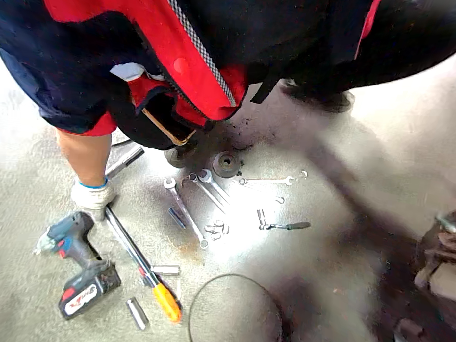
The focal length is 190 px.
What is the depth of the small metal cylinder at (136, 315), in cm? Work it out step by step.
Edges: (129, 298), (145, 329)
Physical span parallel to the image plane ≈ 9.4 cm
Apparent span = sqrt((145 - 129)^2 + (329 - 298)^2) = 35 px
Distance from the camera = focal length * physical span / apparent span = 190 * 9.4 / 35 = 51.0 cm
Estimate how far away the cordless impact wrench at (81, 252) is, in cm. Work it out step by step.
Edges: (55, 223), (94, 302)
Physical span parallel to the image plane ≈ 23.9 cm
Apparent span = sqrt((94 - 55)^2 + (302 - 223)^2) = 88 px
Distance from the camera = focal length * physical span / apparent span = 190 * 23.9 / 88 = 51.6 cm
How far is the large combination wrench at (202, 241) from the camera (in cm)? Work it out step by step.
Edges: (166, 178), (207, 247)
Physical span parallel to the image plane ≈ 25.2 cm
Apparent span = sqrt((207 - 166)^2 + (247 - 178)^2) = 80 px
Distance from the camera = focal length * physical span / apparent span = 190 * 25.2 / 80 = 59.9 cm
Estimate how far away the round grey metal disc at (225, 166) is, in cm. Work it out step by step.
Edges: (212, 166), (241, 166)
Physical span parallel to the image plane ≈ 9.7 cm
Apparent span = 241 - 212 = 29 px
Distance from the camera = focal length * physical span / apparent span = 190 * 9.7 / 29 = 63.6 cm
